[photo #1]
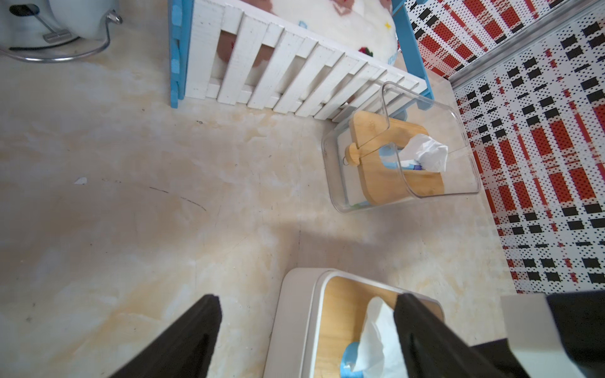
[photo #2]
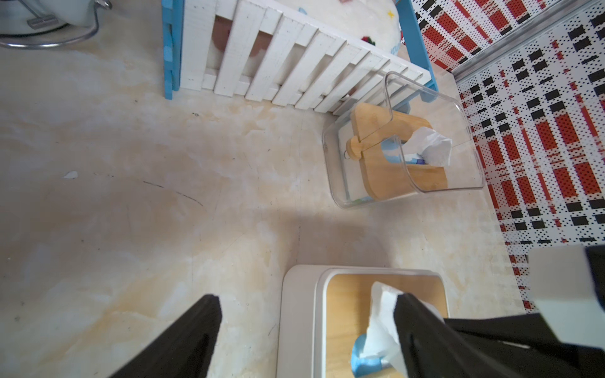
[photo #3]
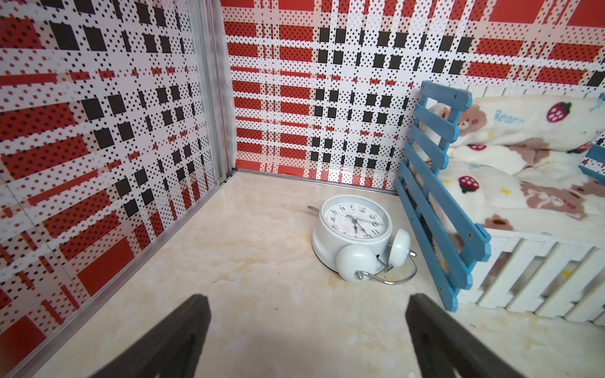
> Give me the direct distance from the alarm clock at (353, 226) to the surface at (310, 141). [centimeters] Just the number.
27.1
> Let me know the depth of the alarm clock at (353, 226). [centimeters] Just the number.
29.8
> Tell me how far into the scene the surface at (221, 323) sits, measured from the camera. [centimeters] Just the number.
22.3
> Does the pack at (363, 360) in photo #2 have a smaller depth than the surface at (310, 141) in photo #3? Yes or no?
yes
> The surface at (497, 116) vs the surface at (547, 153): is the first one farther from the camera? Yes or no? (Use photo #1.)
yes
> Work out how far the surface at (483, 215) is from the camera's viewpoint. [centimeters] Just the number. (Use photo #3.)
28.4
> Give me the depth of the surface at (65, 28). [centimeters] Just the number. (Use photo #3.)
21.8
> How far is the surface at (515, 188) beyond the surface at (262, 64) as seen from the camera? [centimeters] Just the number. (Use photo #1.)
38.7
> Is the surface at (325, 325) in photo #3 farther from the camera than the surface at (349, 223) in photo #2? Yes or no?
no
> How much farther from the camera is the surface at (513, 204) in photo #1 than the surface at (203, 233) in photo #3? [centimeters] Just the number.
25.2
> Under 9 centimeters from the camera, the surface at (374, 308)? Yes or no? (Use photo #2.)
no
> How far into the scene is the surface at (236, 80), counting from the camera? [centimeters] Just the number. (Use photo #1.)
20.1
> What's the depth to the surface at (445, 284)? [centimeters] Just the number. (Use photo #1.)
37.0
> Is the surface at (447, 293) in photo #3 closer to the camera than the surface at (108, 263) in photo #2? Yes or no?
no
